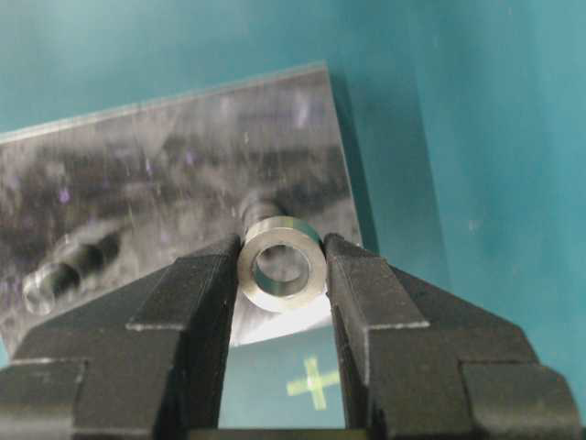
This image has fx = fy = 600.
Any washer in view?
Yes.
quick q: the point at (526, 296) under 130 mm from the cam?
No.
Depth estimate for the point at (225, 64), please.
Maybe 246 mm.
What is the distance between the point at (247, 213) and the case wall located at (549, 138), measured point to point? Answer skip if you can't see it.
skip
